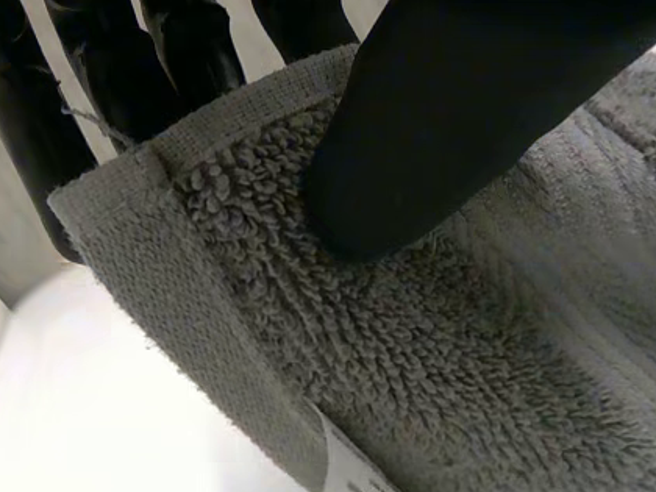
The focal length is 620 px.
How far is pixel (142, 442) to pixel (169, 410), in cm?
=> Around 2.8 cm.
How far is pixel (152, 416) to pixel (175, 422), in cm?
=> Around 2.3 cm.
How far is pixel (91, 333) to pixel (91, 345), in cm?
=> Around 2.3 cm.
